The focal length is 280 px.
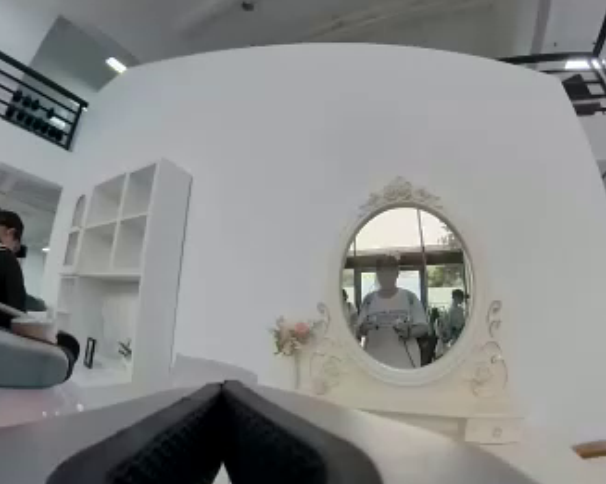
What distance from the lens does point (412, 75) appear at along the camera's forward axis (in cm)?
122.8

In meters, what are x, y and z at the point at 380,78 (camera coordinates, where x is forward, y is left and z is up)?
(1.279, -0.403, 0.772)

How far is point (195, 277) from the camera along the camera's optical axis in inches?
53.45

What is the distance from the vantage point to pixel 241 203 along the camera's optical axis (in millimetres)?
1373

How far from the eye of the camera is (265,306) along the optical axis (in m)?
1.173

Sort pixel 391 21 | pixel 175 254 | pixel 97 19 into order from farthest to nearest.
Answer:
1. pixel 391 21
2. pixel 97 19
3. pixel 175 254

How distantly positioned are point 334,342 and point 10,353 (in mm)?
1020

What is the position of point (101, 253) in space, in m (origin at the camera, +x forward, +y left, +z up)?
(1.383, 1.193, -0.067)

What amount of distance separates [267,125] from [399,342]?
120.1cm

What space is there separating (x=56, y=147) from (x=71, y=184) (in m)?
0.670

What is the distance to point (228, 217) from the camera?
1379 millimetres

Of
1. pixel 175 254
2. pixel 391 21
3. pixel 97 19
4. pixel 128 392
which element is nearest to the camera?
pixel 128 392

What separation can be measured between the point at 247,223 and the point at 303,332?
590 mm

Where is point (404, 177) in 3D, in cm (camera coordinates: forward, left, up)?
(110.6, -40.2, 24.9)

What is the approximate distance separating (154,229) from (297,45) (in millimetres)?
1409

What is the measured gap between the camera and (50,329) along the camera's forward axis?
4.75 inches

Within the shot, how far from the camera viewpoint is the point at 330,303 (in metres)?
1.066

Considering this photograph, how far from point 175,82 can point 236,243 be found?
1695mm

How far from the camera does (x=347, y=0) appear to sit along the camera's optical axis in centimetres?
407.9

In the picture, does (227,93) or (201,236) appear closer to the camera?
(201,236)

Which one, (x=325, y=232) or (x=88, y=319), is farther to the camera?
(x=88, y=319)

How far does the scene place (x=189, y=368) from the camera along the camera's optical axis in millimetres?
1210

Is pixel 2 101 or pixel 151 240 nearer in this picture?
pixel 151 240
